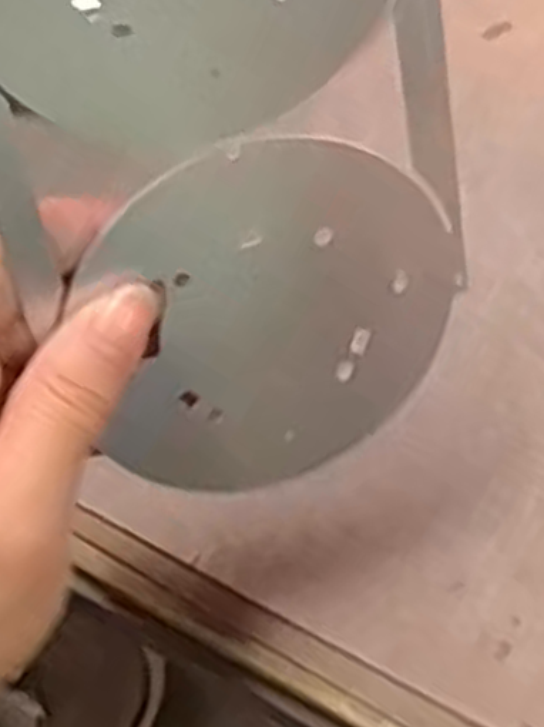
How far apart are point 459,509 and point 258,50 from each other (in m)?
0.170

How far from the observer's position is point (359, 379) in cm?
28.0

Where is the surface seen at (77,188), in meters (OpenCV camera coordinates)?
(-0.040, -0.036, 0.227)

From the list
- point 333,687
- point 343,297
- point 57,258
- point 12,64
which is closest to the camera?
point 12,64

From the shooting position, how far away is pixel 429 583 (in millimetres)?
333

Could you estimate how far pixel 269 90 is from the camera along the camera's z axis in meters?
0.228

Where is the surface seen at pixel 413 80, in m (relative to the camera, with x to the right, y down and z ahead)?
(0.031, -0.062, 0.239)

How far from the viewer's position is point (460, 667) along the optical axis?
32.4 cm

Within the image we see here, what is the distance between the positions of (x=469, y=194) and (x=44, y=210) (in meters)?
0.197

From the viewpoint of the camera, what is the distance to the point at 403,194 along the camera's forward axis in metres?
0.255

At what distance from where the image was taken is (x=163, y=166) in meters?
0.229

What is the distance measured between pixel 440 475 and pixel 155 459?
0.106 metres

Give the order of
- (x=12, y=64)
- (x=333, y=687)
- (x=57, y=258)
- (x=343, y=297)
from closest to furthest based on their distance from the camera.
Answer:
(x=12, y=64) < (x=57, y=258) < (x=343, y=297) < (x=333, y=687)

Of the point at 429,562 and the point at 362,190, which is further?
the point at 429,562

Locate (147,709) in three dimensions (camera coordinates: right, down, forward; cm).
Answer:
(-8.0, 21.8, 76.4)

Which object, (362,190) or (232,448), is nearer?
(362,190)

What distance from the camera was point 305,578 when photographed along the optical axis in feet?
1.096

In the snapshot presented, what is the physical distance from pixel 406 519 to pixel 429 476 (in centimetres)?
1.5

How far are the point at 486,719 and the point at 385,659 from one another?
3.0cm

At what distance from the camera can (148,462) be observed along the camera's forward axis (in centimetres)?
27.5

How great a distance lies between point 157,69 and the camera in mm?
217

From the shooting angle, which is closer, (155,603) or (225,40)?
(225,40)

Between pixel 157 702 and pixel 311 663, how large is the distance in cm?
46.7
